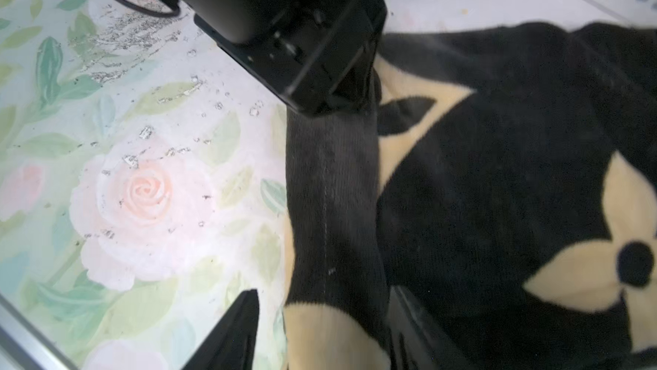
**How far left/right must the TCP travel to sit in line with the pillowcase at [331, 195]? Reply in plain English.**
Roughly 10 mm to the right for the pillowcase at [331, 195].

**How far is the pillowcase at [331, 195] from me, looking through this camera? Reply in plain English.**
Depth: 175 mm.

